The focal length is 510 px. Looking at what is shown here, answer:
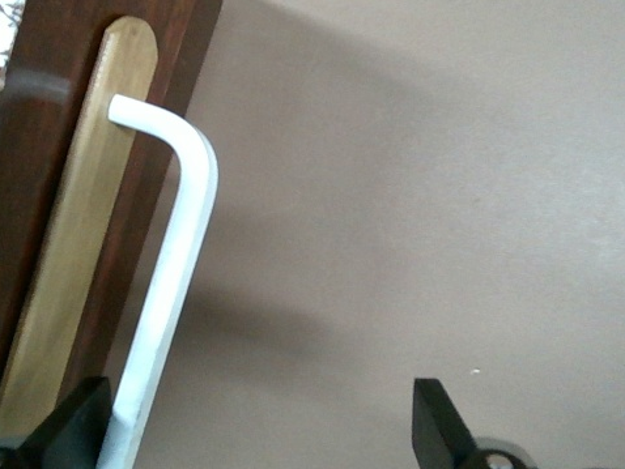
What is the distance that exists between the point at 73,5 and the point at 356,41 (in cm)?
18.0

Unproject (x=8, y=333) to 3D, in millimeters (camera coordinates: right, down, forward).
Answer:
(-82, 27, 134)

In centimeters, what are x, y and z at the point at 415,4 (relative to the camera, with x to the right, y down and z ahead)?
(5.5, -12.4, 26.9)

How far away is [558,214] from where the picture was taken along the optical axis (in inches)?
10.53

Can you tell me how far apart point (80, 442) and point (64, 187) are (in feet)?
0.22

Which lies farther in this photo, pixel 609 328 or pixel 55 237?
pixel 609 328

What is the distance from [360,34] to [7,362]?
0.744ft

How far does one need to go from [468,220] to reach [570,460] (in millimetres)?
136

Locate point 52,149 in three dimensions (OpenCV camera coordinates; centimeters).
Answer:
(-6.8, -2.2, 13.0)

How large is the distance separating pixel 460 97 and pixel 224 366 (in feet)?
0.65

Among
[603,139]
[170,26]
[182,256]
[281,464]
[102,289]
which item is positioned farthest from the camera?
[281,464]

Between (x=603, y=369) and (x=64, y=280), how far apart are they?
26.1 centimetres

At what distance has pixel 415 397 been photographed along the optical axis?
151 mm

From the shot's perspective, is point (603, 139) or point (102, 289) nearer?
point (102, 289)

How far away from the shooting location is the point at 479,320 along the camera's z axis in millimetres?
274

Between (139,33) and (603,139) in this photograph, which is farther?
(603,139)

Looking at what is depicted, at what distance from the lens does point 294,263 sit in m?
0.28

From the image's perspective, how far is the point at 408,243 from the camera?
275mm

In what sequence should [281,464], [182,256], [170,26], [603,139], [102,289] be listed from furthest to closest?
[281,464], [603,139], [102,289], [170,26], [182,256]

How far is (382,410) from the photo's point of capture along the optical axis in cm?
28.1

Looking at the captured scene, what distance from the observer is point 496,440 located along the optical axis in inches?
10.85

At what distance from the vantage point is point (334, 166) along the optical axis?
27.7cm

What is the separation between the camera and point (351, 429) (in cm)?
28.3
